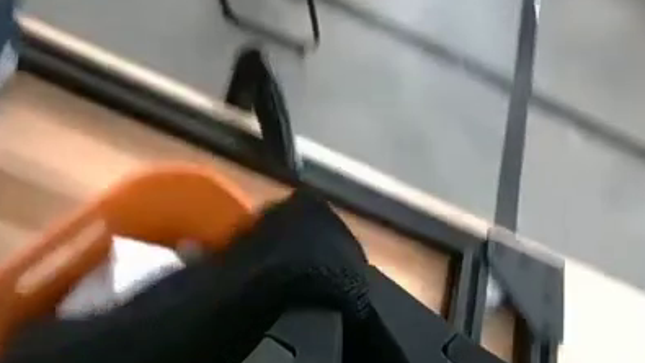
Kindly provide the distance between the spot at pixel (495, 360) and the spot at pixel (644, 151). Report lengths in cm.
I'd say 229.2 cm.

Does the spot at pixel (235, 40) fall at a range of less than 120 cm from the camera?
No

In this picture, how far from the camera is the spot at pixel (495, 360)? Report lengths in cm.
About 6.7 cm.

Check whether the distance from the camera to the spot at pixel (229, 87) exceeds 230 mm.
Yes

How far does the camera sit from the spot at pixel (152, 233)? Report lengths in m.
The camera is 0.259 m from the spot at pixel (152, 233).

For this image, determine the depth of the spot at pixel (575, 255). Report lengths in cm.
It's roughly 164.2 cm from the lens.

